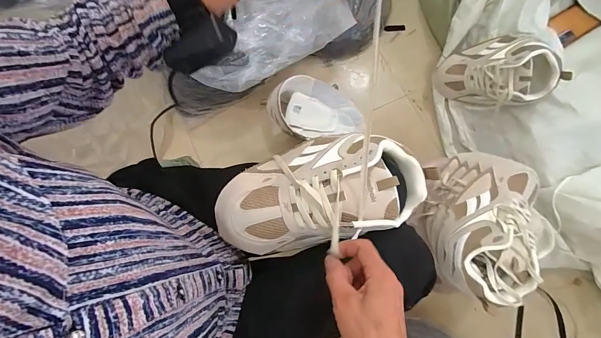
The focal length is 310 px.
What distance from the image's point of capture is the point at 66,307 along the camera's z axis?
18.2cm

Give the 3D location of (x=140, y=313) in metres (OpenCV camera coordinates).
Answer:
(-0.110, 0.099, 0.217)

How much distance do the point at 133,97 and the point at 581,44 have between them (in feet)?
3.725

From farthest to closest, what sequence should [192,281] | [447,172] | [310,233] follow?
[447,172]
[310,233]
[192,281]

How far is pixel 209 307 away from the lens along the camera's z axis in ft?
1.015

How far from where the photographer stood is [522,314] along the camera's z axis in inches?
31.56

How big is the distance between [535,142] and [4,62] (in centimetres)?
93.5

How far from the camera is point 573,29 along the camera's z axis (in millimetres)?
769

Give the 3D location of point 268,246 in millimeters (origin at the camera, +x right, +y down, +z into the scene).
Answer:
(-40, 97, 394)

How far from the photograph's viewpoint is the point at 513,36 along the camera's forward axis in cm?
71.0

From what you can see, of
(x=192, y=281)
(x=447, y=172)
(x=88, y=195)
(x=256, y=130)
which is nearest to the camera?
(x=88, y=195)

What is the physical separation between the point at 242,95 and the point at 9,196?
73.3cm

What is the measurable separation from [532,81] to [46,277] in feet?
2.913

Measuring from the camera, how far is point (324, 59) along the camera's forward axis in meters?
0.902

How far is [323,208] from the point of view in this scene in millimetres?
363

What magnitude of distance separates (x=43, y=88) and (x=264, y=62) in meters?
0.534

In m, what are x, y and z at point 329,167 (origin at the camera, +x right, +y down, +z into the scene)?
(0.035, -0.003, 0.375)

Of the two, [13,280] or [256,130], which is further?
[256,130]

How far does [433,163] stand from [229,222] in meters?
0.472

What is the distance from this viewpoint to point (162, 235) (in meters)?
0.271

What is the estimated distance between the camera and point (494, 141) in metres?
0.777

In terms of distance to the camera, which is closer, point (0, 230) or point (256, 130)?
point (0, 230)

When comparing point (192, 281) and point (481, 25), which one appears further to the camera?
point (481, 25)
